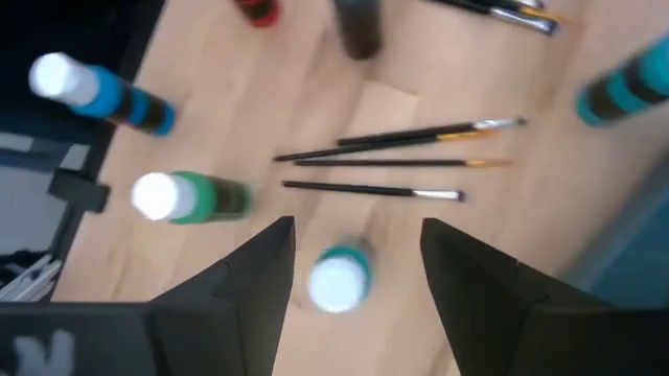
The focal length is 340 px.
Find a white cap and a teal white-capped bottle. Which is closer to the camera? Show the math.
White cap: at (338, 280), depth ≈ 16.8 cm
Teal white-capped bottle: at (184, 197), depth ≈ 19.4 cm
Comparison: 16.8 < 19.4
Closer: white cap
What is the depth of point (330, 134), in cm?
27.1
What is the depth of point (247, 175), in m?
0.28
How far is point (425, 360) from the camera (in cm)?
25.1
